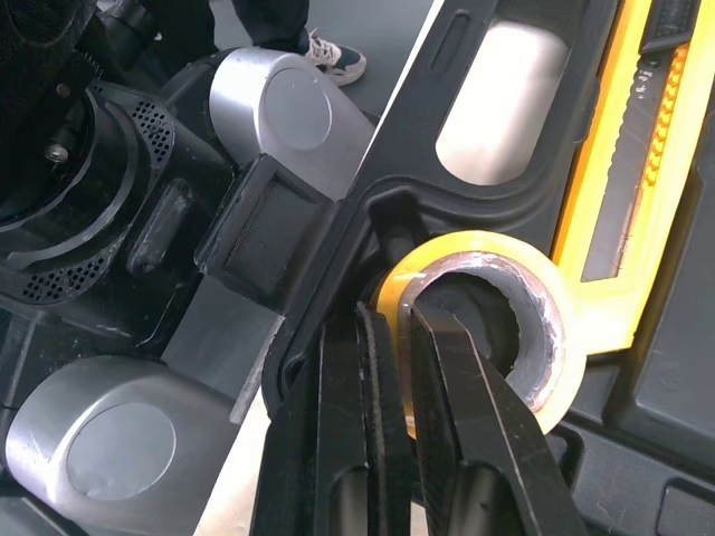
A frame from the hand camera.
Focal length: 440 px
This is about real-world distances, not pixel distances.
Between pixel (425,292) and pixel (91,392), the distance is 20 centimeters.
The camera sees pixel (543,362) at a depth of 10 centimeters.
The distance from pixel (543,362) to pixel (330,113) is 27 centimeters.
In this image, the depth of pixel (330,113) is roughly 33 centimeters.
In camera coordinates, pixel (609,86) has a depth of 13 centimeters.
